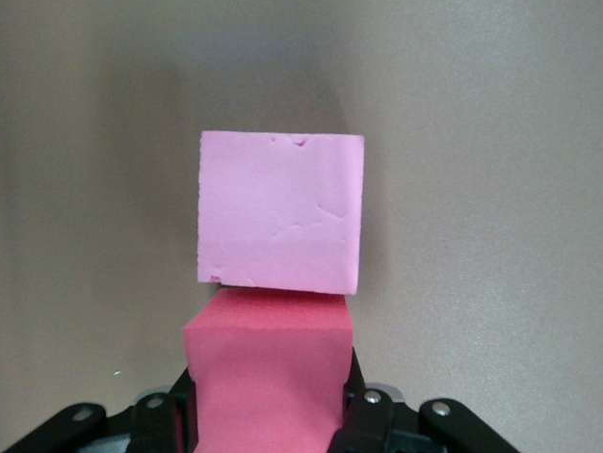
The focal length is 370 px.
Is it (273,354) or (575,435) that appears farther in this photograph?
(575,435)

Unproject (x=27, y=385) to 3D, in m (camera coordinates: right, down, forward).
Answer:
(-0.179, 0.104, 0.241)

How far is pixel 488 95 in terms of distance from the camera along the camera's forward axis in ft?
0.599

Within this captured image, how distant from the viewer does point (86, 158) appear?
8.79 inches

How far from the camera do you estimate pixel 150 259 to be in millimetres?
220

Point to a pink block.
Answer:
(278, 212)

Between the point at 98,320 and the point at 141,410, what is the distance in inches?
5.59

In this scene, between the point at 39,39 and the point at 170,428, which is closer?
the point at 170,428

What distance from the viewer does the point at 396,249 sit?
0.643ft

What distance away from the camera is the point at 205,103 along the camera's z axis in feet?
0.684

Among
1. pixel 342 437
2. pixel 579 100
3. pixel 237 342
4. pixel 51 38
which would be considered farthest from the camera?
pixel 51 38

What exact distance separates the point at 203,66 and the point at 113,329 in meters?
0.165

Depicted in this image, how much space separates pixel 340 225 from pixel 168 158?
0.125 meters

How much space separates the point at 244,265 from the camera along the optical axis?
145 mm

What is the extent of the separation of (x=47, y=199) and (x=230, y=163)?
157 millimetres

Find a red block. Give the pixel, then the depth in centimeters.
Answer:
[269,374], 12.4 centimeters

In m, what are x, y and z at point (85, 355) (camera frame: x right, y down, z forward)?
(-0.136, 0.081, 0.232)

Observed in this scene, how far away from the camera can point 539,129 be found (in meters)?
0.180

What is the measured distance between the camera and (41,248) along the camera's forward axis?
0.233m
